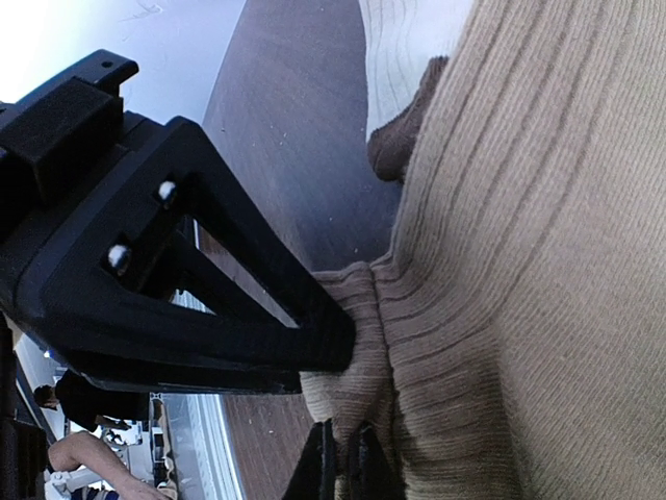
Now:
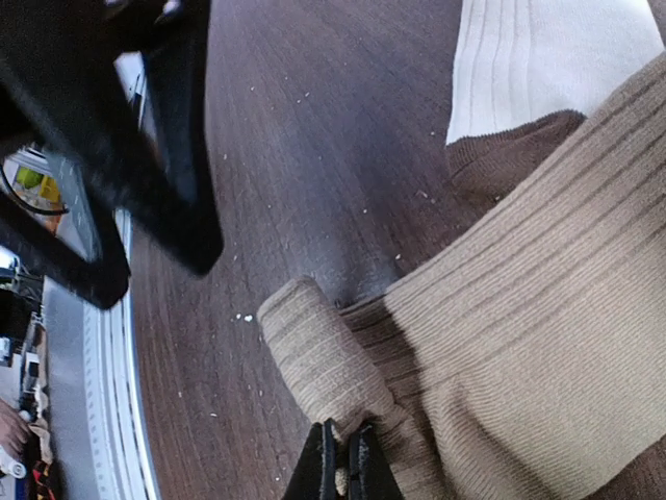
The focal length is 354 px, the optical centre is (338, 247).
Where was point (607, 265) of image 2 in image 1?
[498, 188]
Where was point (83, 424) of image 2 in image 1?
[197, 472]
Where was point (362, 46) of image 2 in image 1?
[310, 76]
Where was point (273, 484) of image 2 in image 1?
hidden
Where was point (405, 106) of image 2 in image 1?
[342, 116]
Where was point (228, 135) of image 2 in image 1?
[246, 190]
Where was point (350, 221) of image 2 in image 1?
[323, 231]
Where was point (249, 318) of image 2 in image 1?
hidden
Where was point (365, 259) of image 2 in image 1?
[337, 261]
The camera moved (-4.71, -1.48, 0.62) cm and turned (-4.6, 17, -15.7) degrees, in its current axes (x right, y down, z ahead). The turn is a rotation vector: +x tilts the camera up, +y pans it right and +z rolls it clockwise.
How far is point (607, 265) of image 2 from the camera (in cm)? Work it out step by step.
Same point in image 1: (498, 188)
Lens distortion: too large to triangulate
Depth by eye ~ 6.5 cm
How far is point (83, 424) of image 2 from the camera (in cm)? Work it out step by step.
Same point in image 1: (197, 472)
Lens distortion: too large to triangulate
Depth by eye ~ 25.8 cm
